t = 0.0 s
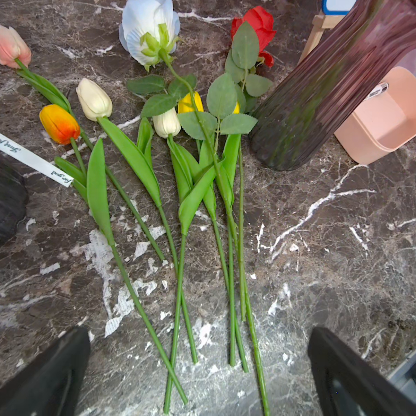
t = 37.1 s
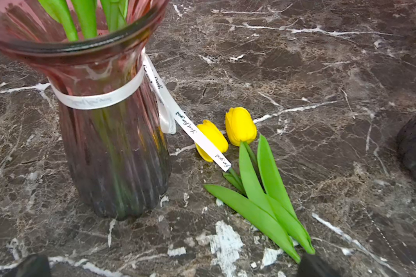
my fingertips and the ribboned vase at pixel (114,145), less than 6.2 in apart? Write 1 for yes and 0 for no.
1
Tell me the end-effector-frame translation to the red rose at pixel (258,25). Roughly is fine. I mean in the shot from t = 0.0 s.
right: 4 in, up: 6 in, forward: 14 in
